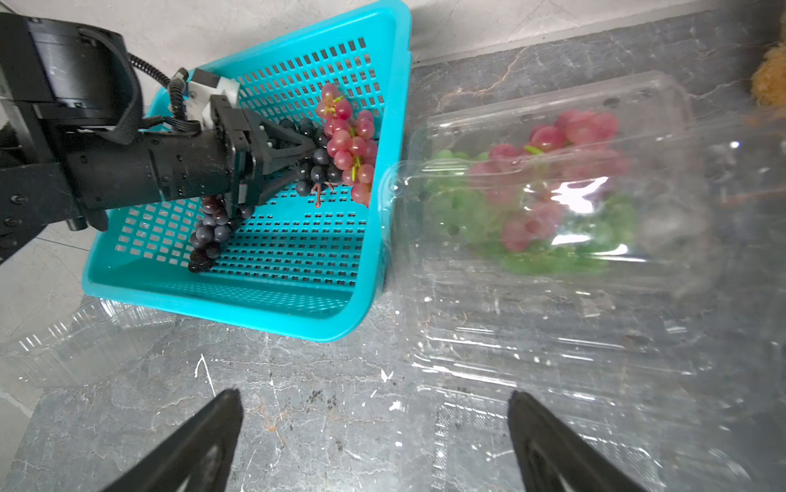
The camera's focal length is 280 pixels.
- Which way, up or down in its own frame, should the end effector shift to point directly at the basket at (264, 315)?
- Move down.
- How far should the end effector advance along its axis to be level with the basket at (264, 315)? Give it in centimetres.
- Estimated 8.3 centimetres.
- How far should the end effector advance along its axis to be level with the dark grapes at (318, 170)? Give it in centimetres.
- Estimated 25.0 centimetres.
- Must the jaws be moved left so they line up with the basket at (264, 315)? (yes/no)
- Yes
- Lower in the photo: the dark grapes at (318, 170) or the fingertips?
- In the photo, the fingertips appear lower than the dark grapes at (318, 170).
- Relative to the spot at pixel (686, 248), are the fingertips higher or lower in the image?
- In the image, the fingertips appear lower than the spot at pixel (686, 248).
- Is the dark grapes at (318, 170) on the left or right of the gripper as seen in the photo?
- Confirmed: left.
